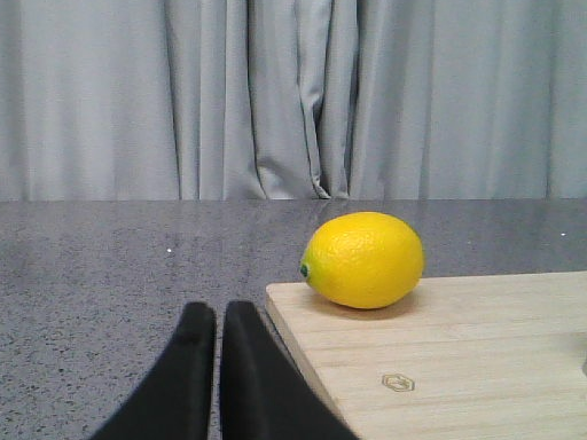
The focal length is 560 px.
* **pixel of the lemon:** (362, 260)
